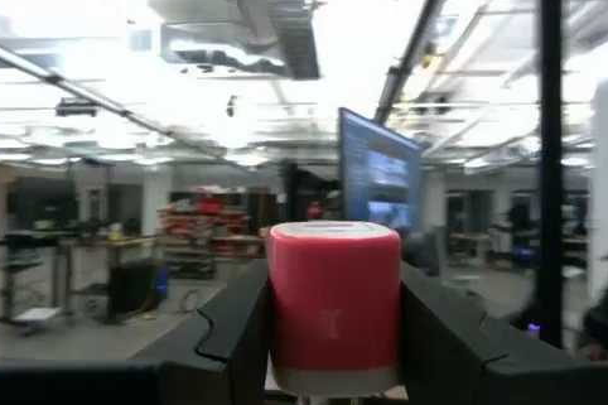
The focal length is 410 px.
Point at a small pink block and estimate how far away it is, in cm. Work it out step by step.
Location: (333, 307)
Edges: (274, 325), (397, 325)
Apparent size = 397 − 274 = 123 px
True size ≈ 2.7 cm
Depth = focal length × true size / apparent size = 410 × 2.7 / 123 = 9.0 cm
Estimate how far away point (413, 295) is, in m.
0.084
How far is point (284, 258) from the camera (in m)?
0.089
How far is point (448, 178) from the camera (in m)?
4.442
